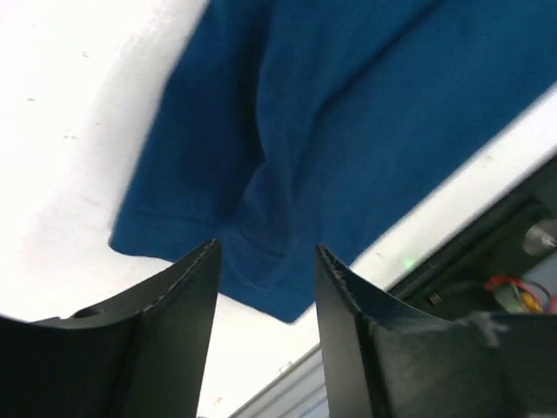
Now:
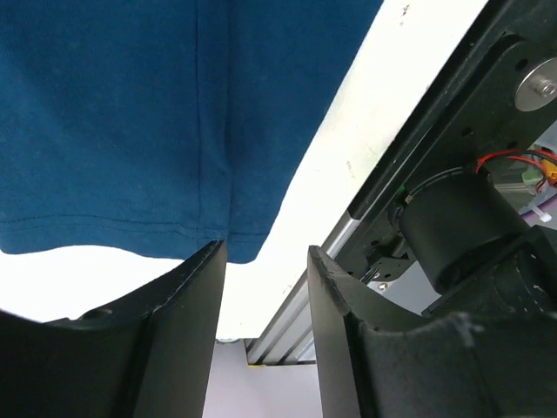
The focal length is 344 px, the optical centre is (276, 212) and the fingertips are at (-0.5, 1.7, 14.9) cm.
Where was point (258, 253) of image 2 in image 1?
[297, 317]
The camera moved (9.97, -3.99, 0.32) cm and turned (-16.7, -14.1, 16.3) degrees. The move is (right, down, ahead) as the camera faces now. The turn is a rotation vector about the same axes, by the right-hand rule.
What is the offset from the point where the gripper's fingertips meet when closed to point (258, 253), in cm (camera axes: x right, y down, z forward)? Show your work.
Same point in image 1: (297, 317)
Lens distortion: small
Corrected for the turn = (297, 317) rotated by (16.7, 14.1, -16.3) degrees = (397, 195)
Disparity in x = 397 - 258 = 139 px
Pixels from centre = 397 - 276 = 121 px
Depth = (focal length * move right - pixels from centre * move ahead) / disparity = (344 * 9.97 - 121 * 0.32) / 139 = (3429.68 - 38.72) / 139 = 3390.96 / 139 = 24.4 cm
Right of the camera = (x - centre x) * depth / focal length = (258 - 276) * 24.4 / 344 = -1.3 cm
Down from the camera = (y - centre y) * depth / focal length = (253 - 212) * 24.4 / 344 = 2.9 cm
Offset = (right, down, depth) - fingertips = (-1.3, 2.9, 24.4) - (-0.5, 1.7, 14.9) = (-0.8, 1.2, 9.5) cm
Would the fingertips close on that exact spot? no
